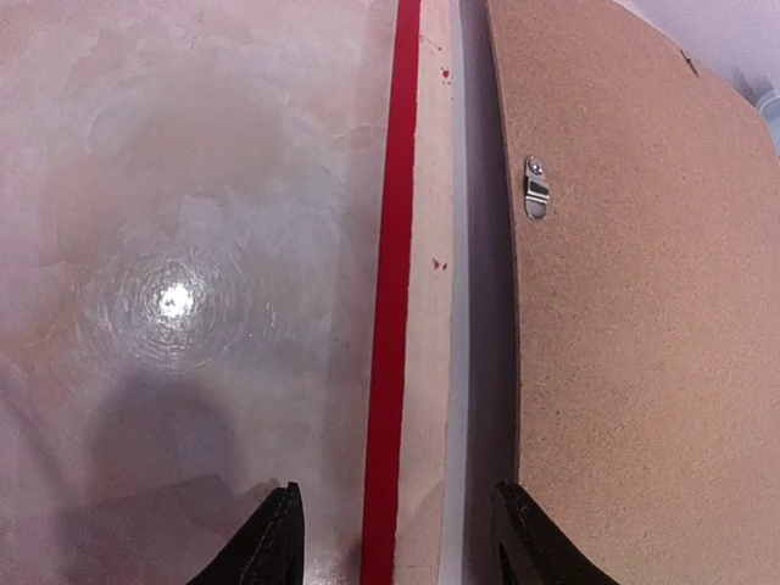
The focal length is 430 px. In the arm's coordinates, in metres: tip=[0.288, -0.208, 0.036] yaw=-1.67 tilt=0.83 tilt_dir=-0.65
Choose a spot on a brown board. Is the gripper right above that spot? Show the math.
Brown board: at (648, 268)
Spot straight below the gripper: (346, 484)
Error right in the picture ~ 0.131 m
Error up in the picture ~ 0.074 m
Picture right, in the arm's axes = (cos(yaw), sin(yaw)) = (cos(-1.67), sin(-1.67)) = (-0.099, -0.995)
Picture up, in the arm's axes = (-sin(yaw), cos(yaw)) = (0.995, -0.099)
Move = error right * picture right + error up * picture up = 0.131 * (-0.099, -0.995) + 0.074 * (0.995, -0.099) = (0.061, -0.138) m
Goal = tip + move = (0.288, -0.208) + (0.061, -0.138) = (0.349, -0.346) m
Length of the move = sqrt(0.061**2 + (-0.138)**2) = 0.151 m
Lined up (within 0.02 m)? 0.151 >= 0.02, so no
